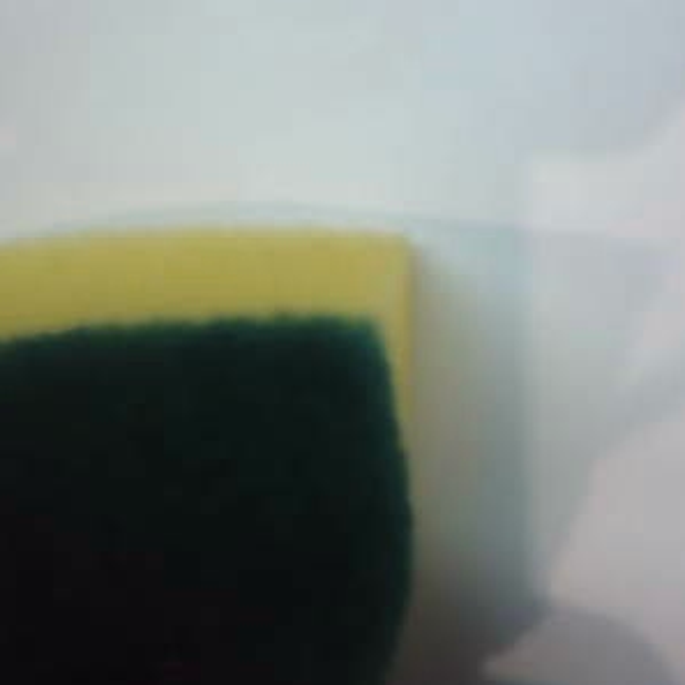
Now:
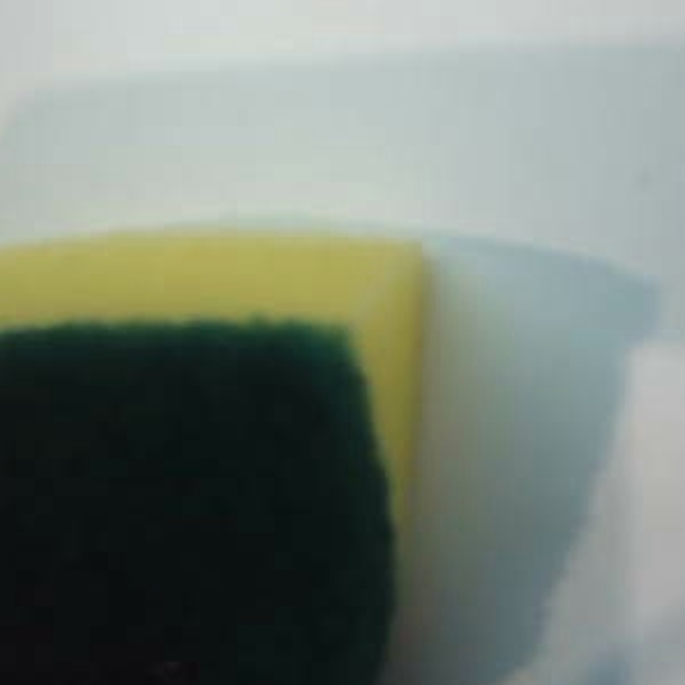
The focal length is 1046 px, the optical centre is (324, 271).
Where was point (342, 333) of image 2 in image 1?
moved
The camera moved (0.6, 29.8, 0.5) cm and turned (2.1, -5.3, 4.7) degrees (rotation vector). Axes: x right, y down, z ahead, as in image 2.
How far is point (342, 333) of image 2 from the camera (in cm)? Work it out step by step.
In image 1: it moved, so can't triangulate
Depth ~ 6.9 cm
